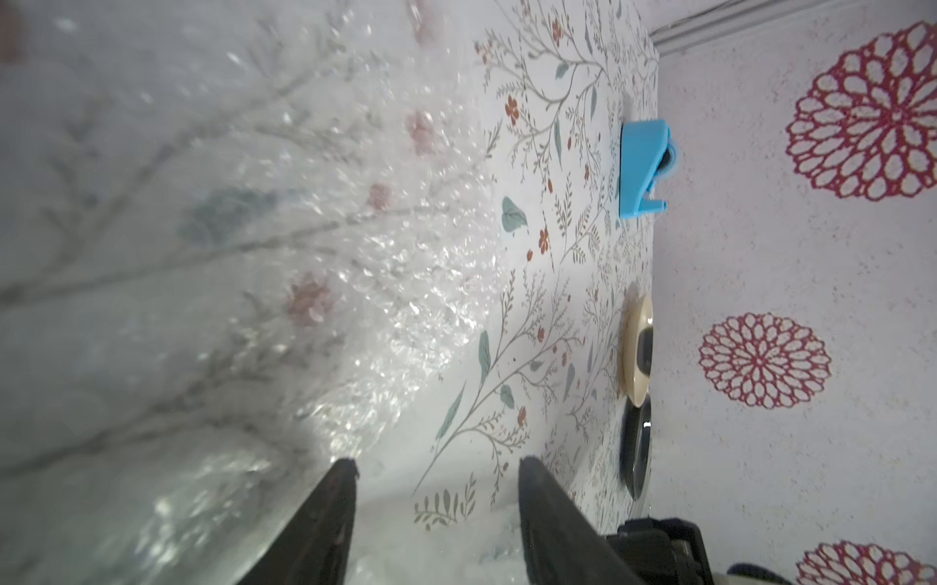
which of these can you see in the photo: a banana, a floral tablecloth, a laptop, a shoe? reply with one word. tablecloth
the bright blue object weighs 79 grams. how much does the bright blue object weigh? it weighs 79 grams.
Robot, is the blue tape dispenser at pixel [641, 166] under 250 millimetres from your finger tips? Write 1 for yes and 0 for no. 0
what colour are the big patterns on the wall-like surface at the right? they're a dark pinkish red.
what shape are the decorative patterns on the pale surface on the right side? they're round, like flowers made of lots of looped petals.
